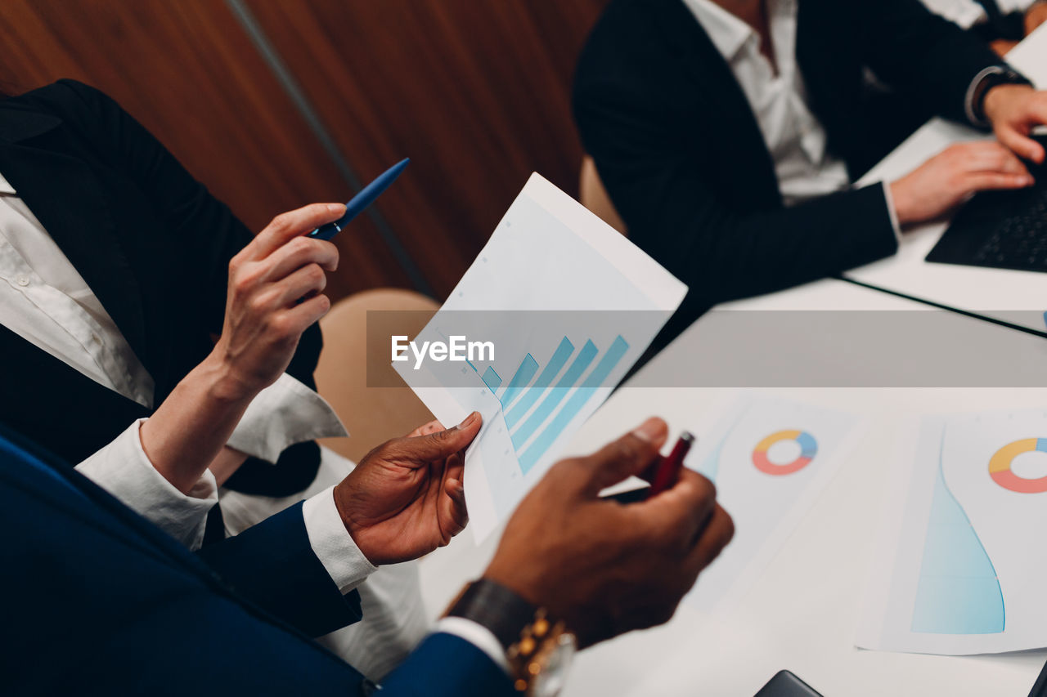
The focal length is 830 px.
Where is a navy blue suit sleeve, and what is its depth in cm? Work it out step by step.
Position in the image: (284, 574)
Edges: (231, 537), (351, 623)
Apparent size = √((351 − 231)² + (623 − 537)²) = 148 px
True size ≈ 11.5 cm
Depth = focal length × true size / apparent size = 830 × 11.5 / 148 = 64.5 cm
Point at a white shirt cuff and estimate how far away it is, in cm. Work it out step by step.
Position in the image: (152, 488)
Edges: (97, 451), (205, 525)
Apparent size = √((205 − 97)² + (525 − 451)²) = 131 px
True size ≈ 9.6 cm
Depth = focal length × true size / apparent size = 830 × 9.6 / 131 = 60.8 cm
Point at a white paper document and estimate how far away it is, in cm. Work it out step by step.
Position in the image: (541, 340)
Edges: (474, 535), (597, 218)
Apparent size = √((597 − 474)² + (535 − 218)²) = 340 px
True size ≈ 23.8 cm
Depth = focal length × true size / apparent size = 830 × 23.8 / 340 = 58.1 cm
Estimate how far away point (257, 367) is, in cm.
60.4
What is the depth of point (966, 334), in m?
0.787
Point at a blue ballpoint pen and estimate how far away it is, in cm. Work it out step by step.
Position in the image: (360, 201)
Edges: (317, 239), (410, 158)
Apparent size = √((410 − 317)² + (239 − 158)²) = 123 px
True size ≈ 9.1 cm
Depth = focal length × true size / apparent size = 830 × 9.1 / 123 = 61.4 cm
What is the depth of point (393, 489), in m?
0.646
